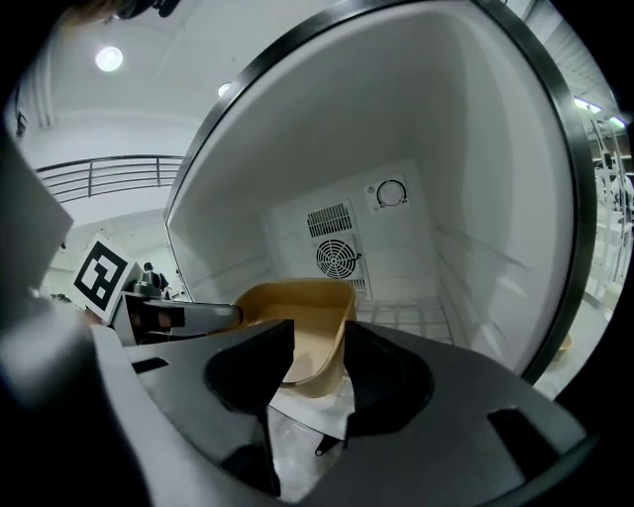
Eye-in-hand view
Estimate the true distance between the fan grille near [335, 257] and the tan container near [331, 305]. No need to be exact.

roughly 14 cm

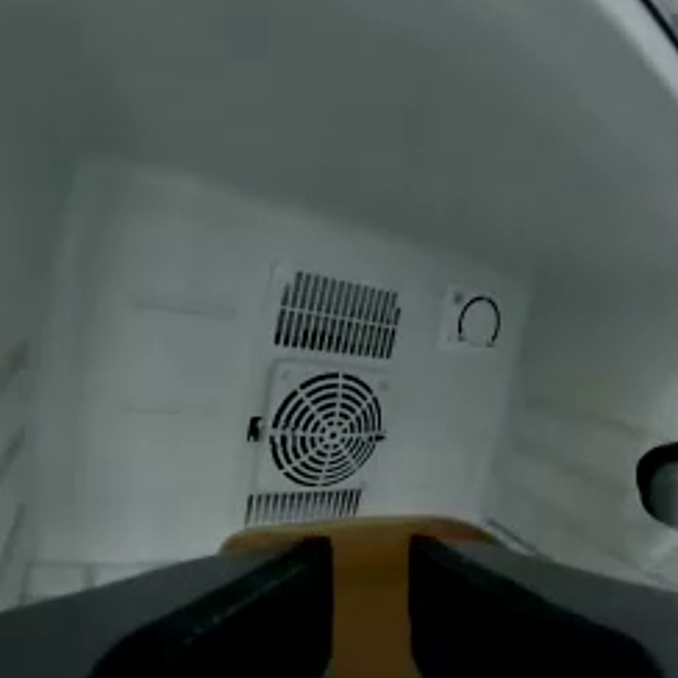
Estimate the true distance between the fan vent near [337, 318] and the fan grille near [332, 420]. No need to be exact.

roughly 7 cm

